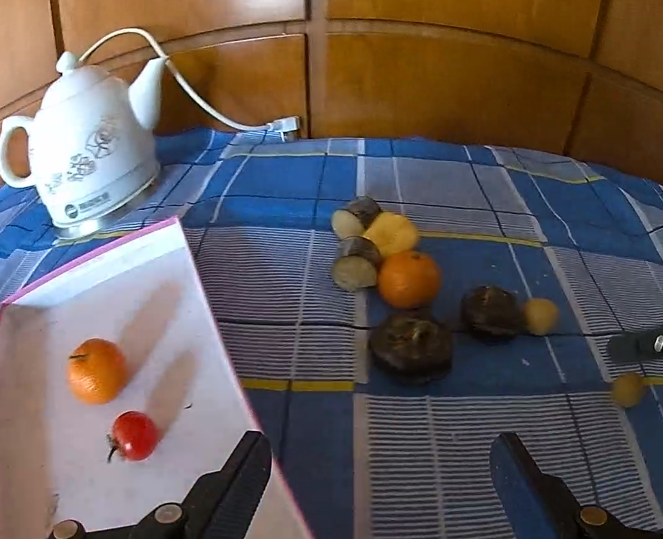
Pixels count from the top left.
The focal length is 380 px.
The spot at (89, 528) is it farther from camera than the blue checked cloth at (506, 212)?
No.
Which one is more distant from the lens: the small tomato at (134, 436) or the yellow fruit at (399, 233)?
yellow fruit
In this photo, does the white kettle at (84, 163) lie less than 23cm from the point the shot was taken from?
No.
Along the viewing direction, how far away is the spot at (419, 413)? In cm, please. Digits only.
19.7
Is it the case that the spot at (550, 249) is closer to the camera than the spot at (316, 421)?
No.
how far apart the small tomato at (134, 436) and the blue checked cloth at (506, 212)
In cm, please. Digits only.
37.0
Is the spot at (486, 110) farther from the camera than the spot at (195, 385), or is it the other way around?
spot at (486, 110)
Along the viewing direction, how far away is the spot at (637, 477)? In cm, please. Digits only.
14.6
